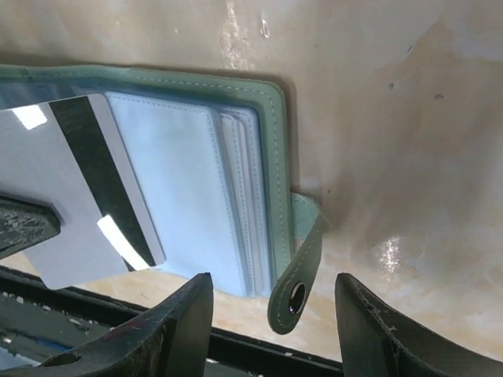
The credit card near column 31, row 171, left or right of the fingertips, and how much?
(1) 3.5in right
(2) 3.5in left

(2)

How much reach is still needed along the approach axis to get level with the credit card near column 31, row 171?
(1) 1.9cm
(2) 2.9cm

(2)

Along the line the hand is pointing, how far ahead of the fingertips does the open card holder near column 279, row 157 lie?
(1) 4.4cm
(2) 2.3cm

(2)

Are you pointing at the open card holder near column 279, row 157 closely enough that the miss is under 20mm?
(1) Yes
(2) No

(2)

